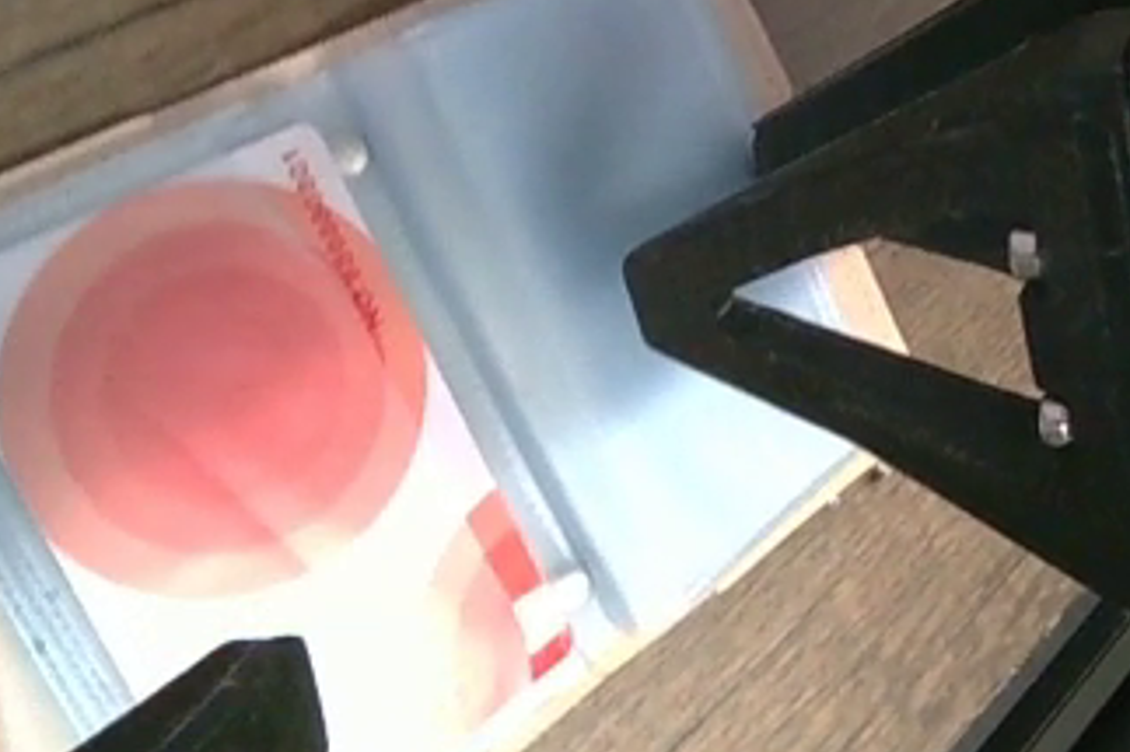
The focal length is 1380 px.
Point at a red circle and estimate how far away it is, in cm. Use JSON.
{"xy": [208, 376], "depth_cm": 17.6}
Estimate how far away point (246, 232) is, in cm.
18.1
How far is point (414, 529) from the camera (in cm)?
18.9
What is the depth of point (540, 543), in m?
0.200
